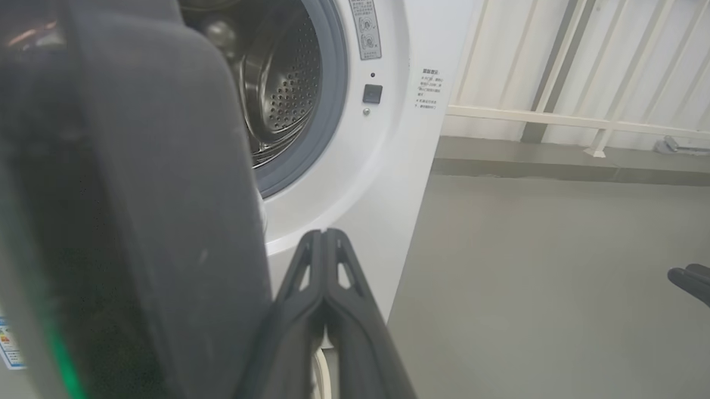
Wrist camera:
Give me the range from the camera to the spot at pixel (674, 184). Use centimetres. It's about 152.6 centimetres away.
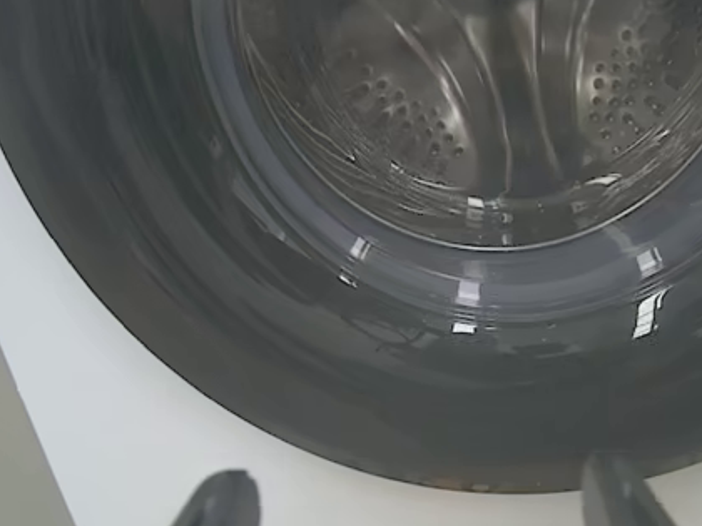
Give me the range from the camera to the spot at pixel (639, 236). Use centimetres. It's about 44.8 centimetres away.
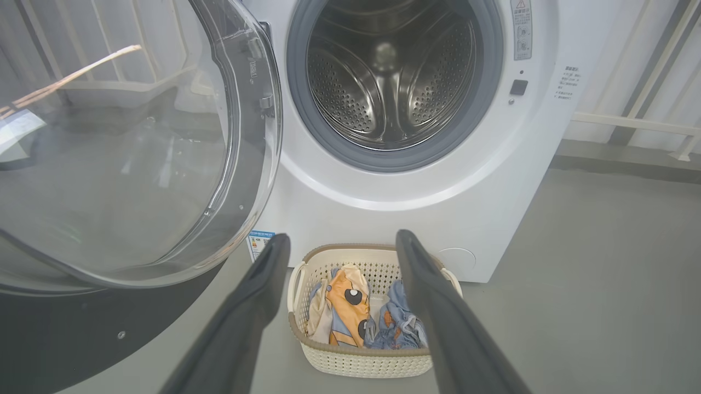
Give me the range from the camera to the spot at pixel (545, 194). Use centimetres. It's about 103.3 centimetres away.
